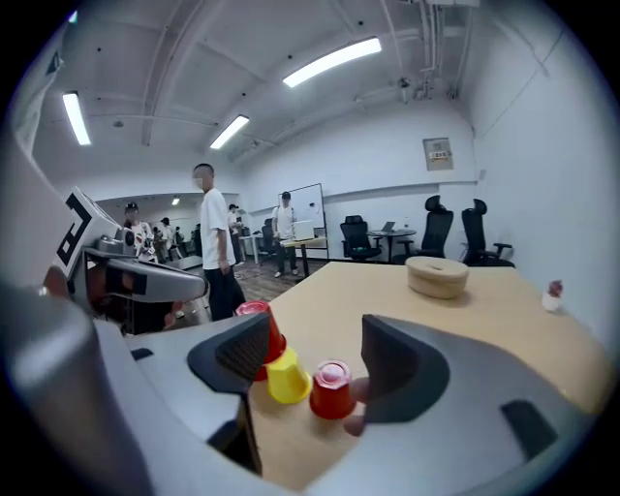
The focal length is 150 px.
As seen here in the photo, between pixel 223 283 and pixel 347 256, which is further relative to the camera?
pixel 347 256

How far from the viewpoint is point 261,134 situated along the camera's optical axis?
2.913m

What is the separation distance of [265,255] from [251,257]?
2.282 ft

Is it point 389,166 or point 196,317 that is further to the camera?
point 389,166

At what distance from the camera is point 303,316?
392 millimetres

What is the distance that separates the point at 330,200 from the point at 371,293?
2.778 metres

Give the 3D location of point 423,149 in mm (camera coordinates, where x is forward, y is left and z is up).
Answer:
(1820, -1781, 1560)

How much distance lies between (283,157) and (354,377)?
13.322ft

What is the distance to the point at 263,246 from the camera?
12.698 ft

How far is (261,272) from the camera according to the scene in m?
3.071

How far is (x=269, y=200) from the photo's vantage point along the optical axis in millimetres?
3854

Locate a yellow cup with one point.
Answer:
(289,380)

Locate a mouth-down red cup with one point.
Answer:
(332, 389)

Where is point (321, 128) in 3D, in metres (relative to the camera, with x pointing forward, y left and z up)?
(2.656, -0.123, 2.498)

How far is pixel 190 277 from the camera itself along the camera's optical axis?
0.118m

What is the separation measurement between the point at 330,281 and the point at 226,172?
485.5 cm

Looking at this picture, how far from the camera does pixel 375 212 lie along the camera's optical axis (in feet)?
8.508

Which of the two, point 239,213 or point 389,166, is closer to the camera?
point 389,166

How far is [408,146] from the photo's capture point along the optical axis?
193.9 cm
